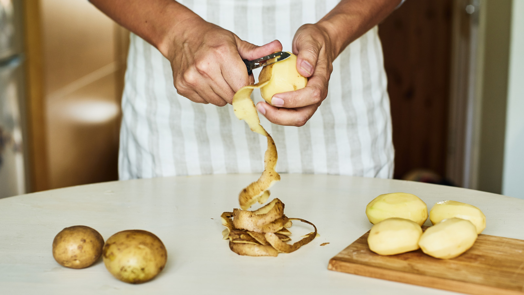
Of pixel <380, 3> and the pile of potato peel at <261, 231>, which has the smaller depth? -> The pile of potato peel at <261, 231>
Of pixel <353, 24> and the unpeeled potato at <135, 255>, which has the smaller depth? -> The unpeeled potato at <135, 255>
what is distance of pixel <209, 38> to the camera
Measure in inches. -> About 35.2 inches
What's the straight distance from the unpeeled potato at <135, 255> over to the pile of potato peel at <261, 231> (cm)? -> About 18.0 centimetres
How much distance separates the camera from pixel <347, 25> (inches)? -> About 41.7 inches
